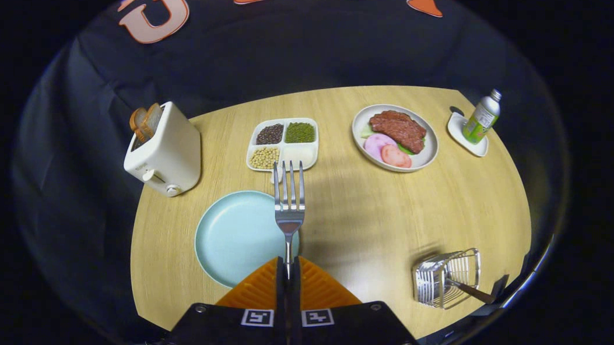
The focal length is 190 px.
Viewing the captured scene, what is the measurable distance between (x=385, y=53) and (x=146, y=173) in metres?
0.748

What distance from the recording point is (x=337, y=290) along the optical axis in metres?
0.087

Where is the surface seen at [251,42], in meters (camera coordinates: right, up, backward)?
(-0.153, 0.452, -0.424)

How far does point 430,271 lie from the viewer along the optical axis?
21.7cm

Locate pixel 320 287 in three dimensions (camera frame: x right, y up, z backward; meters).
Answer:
(0.009, -0.075, -0.091)

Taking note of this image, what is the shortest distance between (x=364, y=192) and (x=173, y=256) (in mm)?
436

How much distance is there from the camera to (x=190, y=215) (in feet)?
1.183

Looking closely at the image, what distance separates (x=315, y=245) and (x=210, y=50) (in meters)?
0.675

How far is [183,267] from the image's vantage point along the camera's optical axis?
29.1cm

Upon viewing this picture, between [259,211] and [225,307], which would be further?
[259,211]

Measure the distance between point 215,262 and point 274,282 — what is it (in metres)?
0.272

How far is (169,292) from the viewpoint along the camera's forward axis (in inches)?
10.00

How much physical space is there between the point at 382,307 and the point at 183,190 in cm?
45.9

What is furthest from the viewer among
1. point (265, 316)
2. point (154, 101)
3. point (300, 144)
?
point (154, 101)

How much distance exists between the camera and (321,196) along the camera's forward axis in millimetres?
356

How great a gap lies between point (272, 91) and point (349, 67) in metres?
0.290

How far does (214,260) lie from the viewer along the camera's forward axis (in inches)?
11.48

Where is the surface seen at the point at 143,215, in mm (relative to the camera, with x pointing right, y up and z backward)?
(-448, -132, -369)

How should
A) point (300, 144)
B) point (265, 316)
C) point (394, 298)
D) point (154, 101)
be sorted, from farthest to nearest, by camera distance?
point (154, 101) > point (300, 144) > point (394, 298) > point (265, 316)

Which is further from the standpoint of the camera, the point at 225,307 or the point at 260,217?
the point at 260,217

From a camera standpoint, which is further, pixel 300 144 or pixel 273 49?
pixel 273 49

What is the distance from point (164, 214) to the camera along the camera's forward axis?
367 millimetres

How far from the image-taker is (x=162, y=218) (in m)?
0.362
